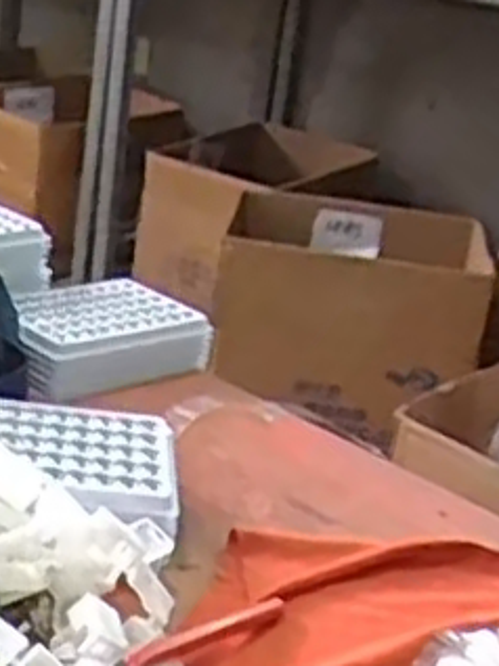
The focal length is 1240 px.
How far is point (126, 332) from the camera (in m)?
0.775
